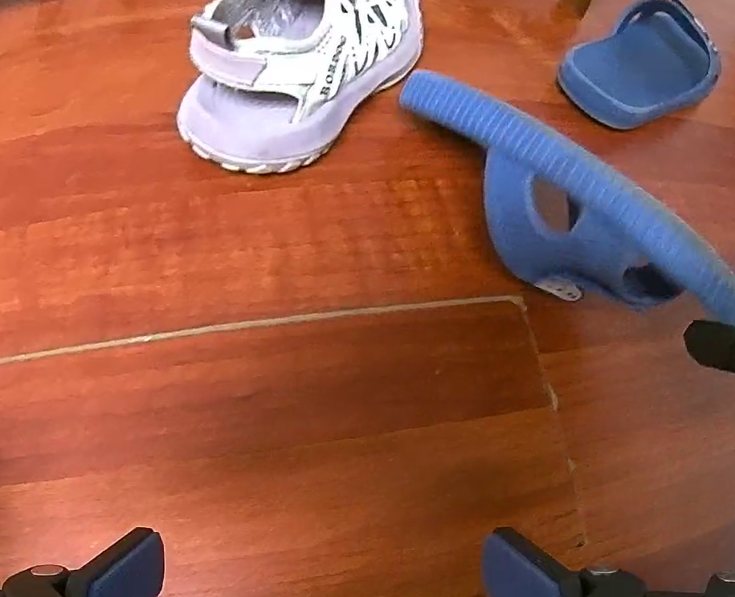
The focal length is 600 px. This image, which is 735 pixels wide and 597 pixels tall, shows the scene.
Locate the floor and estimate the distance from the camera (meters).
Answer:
(234, 250), 0.274 meters

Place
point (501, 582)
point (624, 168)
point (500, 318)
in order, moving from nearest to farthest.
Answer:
point (501, 582)
point (500, 318)
point (624, 168)

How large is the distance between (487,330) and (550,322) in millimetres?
35

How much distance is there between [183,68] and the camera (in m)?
0.325

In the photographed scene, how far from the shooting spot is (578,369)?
279 millimetres

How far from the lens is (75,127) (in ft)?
0.966

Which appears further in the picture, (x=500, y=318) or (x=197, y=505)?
(x=500, y=318)

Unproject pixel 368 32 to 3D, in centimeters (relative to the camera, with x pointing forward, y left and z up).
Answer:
(30.3, -0.2, 14.4)

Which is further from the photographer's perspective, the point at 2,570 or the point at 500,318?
the point at 500,318

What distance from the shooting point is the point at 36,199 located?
27.0 centimetres

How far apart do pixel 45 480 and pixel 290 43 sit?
0.213m

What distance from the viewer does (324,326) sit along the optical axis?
0.264m

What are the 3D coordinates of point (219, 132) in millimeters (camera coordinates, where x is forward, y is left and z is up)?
(271, 67, 79)

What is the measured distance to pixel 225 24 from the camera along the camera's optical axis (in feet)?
0.840

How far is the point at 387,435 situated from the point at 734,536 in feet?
0.641

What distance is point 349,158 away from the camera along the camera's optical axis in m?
0.311

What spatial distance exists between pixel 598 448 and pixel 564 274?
8.2cm

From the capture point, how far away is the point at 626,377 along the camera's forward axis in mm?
283
